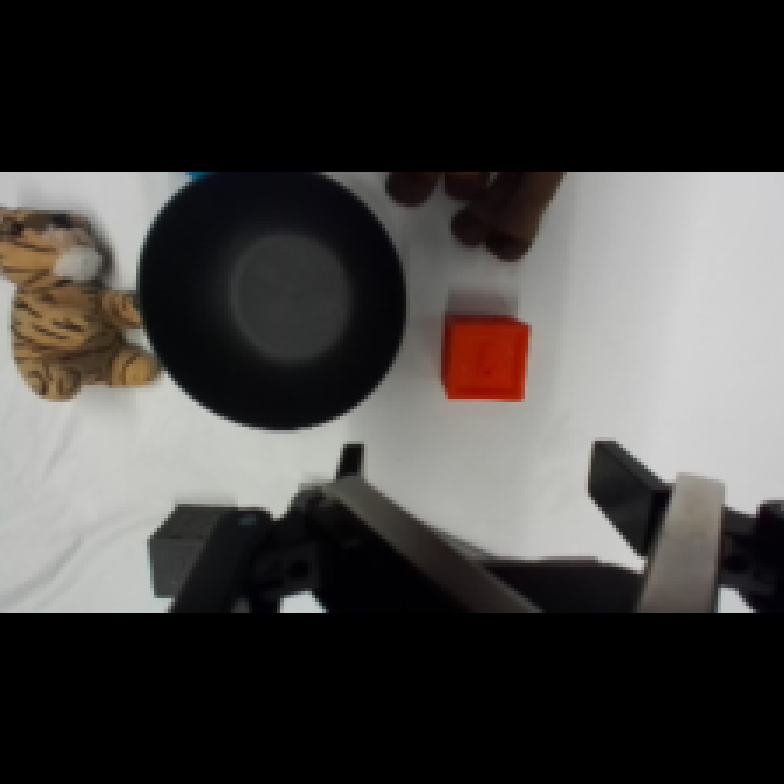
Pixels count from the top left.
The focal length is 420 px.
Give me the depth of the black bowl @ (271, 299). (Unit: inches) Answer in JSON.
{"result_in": 13.1}

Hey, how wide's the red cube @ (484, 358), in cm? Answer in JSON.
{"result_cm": 6.0}

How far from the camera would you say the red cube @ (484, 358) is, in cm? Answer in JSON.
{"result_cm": 30.1}

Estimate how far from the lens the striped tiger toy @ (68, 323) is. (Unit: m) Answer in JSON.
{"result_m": 0.275}

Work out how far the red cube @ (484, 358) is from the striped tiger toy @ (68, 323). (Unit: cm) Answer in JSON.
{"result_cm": 27.8}

